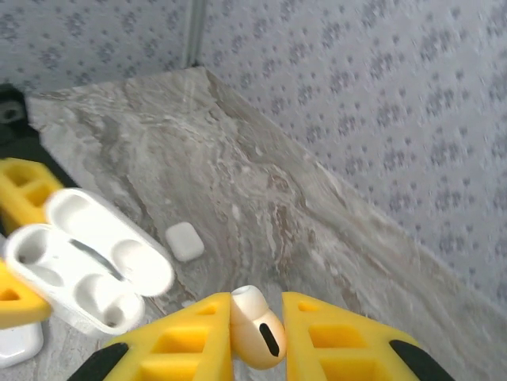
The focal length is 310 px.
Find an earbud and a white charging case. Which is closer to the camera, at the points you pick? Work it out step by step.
Earbud: at (257, 332), depth ≈ 8.1 cm
White charging case: at (92, 294), depth ≈ 12.6 cm
Compare the depths: 8.1 < 12.6
Closer: earbud
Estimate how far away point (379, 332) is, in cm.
6.6
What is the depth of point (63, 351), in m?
0.334
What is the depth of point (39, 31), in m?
0.595
